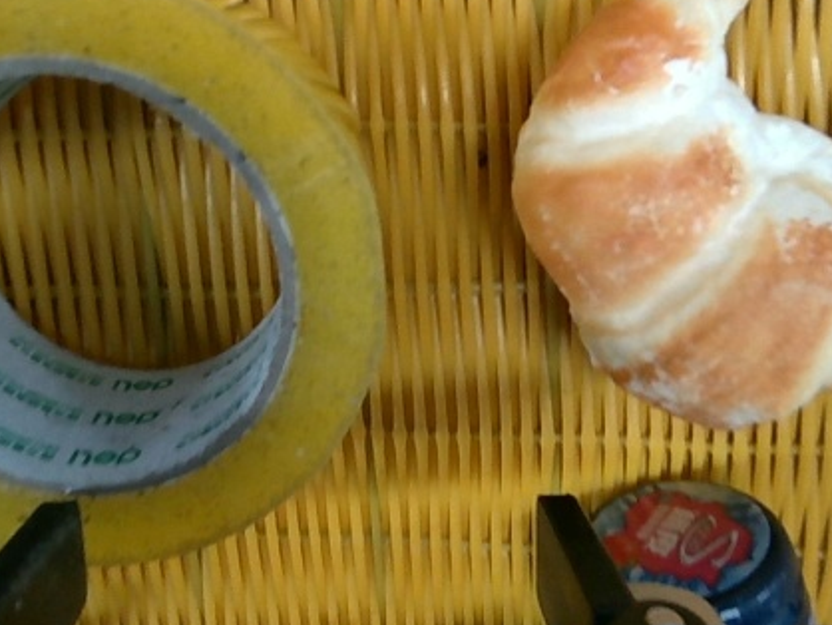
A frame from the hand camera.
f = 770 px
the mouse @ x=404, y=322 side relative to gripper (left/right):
can't see any mouse
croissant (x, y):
x=727, y=217
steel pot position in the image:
no steel pot in view
